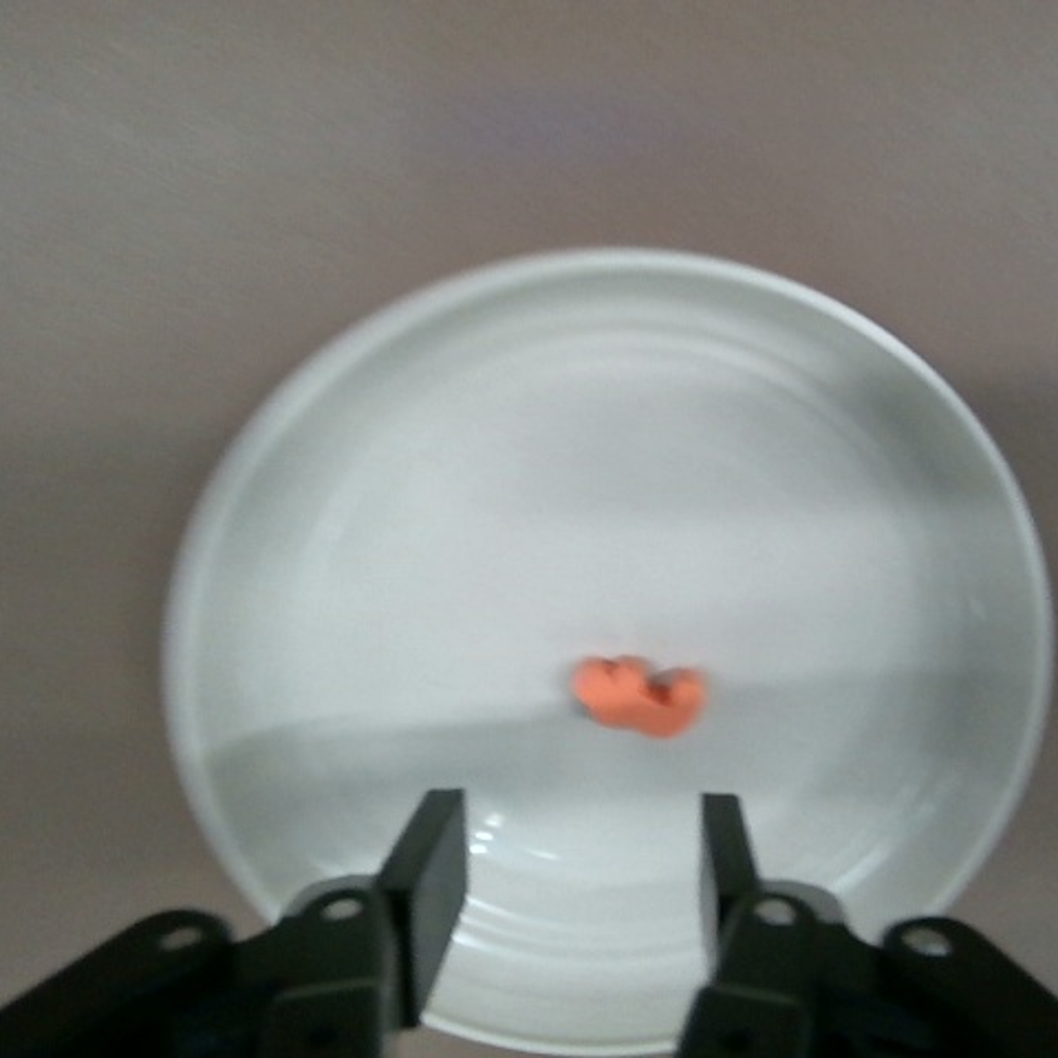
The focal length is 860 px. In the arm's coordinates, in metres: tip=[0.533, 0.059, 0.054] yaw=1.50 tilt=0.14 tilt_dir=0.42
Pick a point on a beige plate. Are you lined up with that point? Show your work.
Beige plate: at (902, 463)
Spot straight below the gripper: (582, 716)
Error right in the image ≈ 0.076 m
Error up in the image ≈ 0.064 m
Image right, in the arm's axes = (cos(yaw), sin(yaw)) = (cos(1.50), sin(1.50)) = (0.071, 0.997)
Image up, in the arm's axes = (-sin(yaw), cos(yaw)) = (-0.997, 0.071)
Move = error right × image right + error up × image up = 0.076 × (0.071, 0.997) + 0.064 × (-0.997, 0.071) = (-0.058, 0.080) m
Goal = tip + move = (0.533, 0.059) + (-0.058, 0.080) = (0.475, 0.139) m
Length of the move = √((-0.058)² + 0.080²) = 0.099 m
Lined up (within 0.02 m)? 0.099 ≥ 0.02, so no
